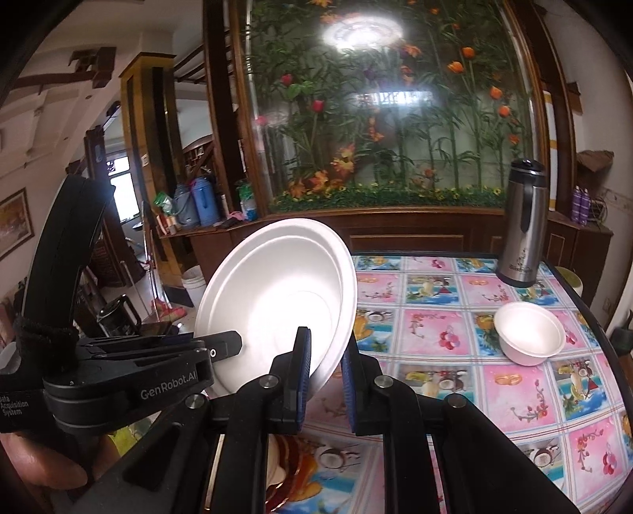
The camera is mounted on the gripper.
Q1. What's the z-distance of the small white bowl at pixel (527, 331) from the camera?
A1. 32.5 centimeters

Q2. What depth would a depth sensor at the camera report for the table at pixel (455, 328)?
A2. 40.6 centimeters

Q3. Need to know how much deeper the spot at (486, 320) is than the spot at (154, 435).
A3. 36.1 centimeters

